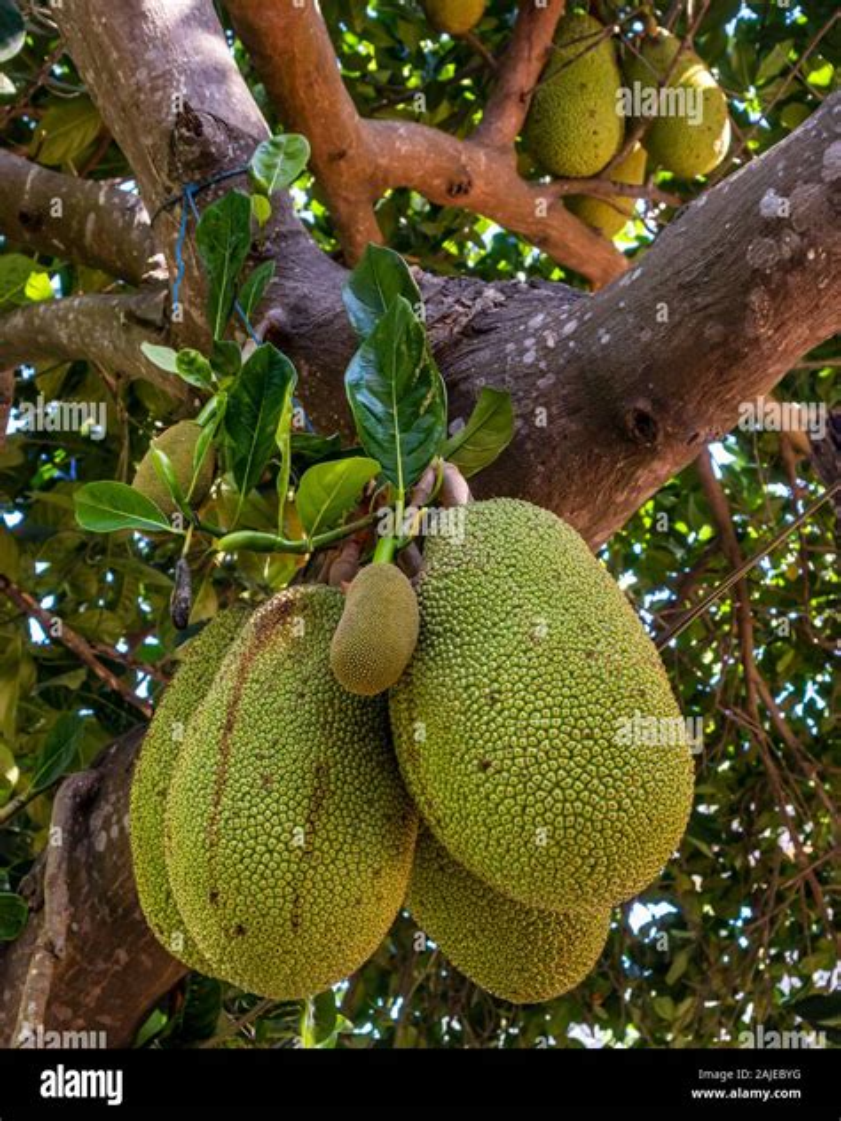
Check whether the distance from the camera to the jackfruit stem seen at (394, 540) exceeds 3.7 meters.
1. No
2. Yes
Answer: 1. No
i need the depth for the large green jackfruit seen at (288, 809)
1. 1.8 meters
2. 1.0 meters
Answer: 1. 1.8 meters
Need depth of the jackfruit seen at (540, 715) from the camera.
1. 4.9 meters
2. 1.7 meters
3. 2.9 meters
4. 1.0 meters
Answer: 2. 1.7 meters
Depth estimate for point (540, 776), please.
1. 0.4 meters
2. 1.7 meters
3. 3.4 meters
4. 0.9 meters
Answer: 2. 1.7 meters
From the camera's point of view, is point (495, 332) or point (272, 875) farther away?
1. point (272, 875)
2. point (495, 332)
Answer: 2. point (495, 332)
I'd like the distance from the camera to the large green leaf seen at (398, 396).
1. 0.9 meters
2. 1.9 meters
3. 0.4 meters
Answer: 2. 1.9 meters
Find the distance between the large green leaf seen at (398, 396) and the jackfruit seen at (540, 715).
1. 0.4 meters
2. 0.7 meters
Answer: 1. 0.4 meters
Camera-to-point (579, 937) range?
1. 1.9 meters
2. 1.1 meters
3. 0.7 meters
Answer: 1. 1.9 meters
